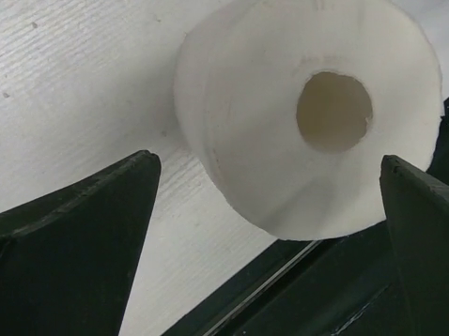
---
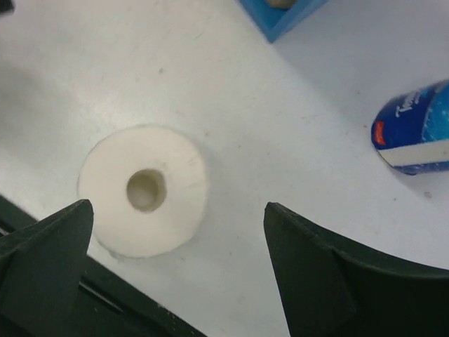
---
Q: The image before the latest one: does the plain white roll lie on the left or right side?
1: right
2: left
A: 1
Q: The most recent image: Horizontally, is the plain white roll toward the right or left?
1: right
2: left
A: 2
